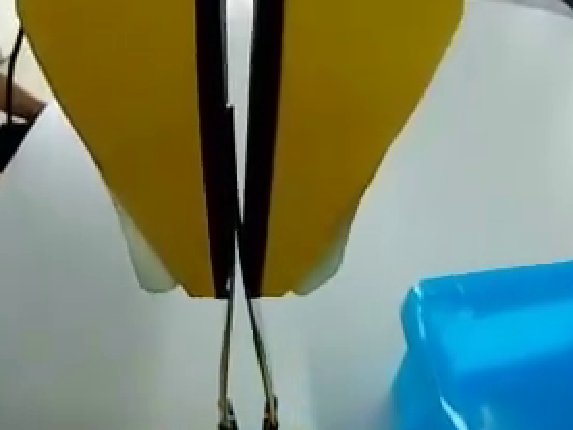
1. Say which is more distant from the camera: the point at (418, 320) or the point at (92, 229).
The point at (92, 229)
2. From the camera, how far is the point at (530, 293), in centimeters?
Roughly 12.5 cm
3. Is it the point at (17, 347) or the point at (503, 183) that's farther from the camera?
The point at (503, 183)
